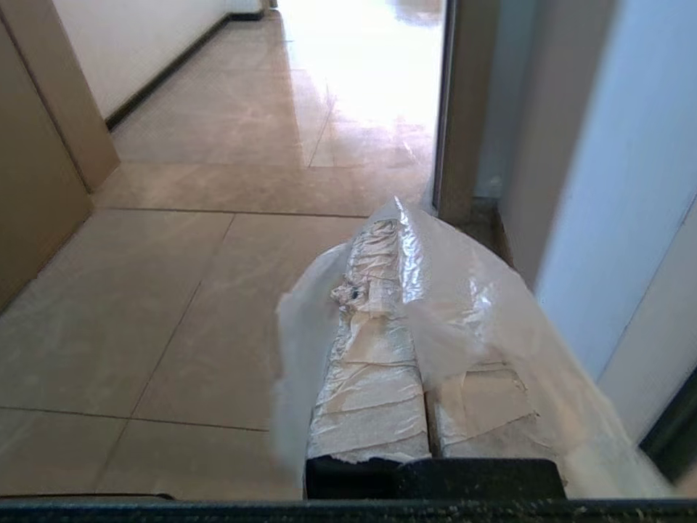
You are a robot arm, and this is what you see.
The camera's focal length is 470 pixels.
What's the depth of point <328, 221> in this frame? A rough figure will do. Approx. 49 in
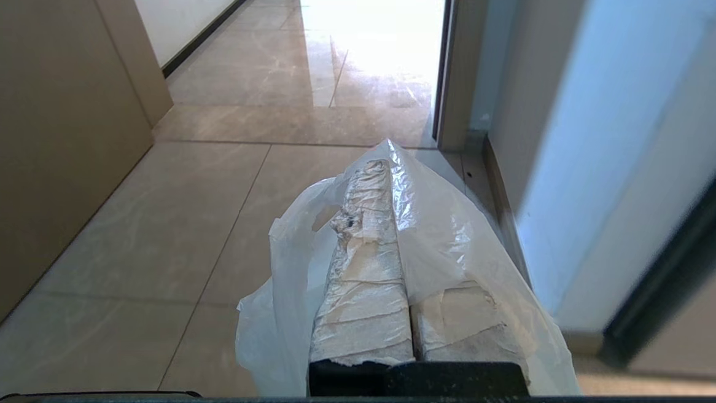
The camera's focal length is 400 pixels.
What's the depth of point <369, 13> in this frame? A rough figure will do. Approx. 89 in
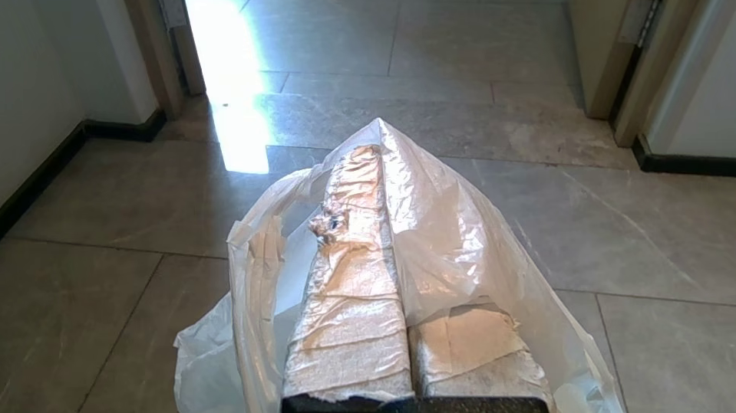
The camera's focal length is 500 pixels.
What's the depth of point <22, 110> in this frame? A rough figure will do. Approx. 41 in
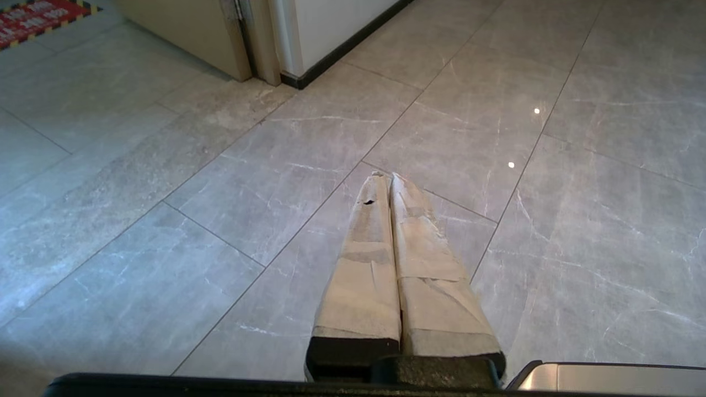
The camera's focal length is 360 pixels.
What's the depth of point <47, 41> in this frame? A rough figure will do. Approx. 60 in
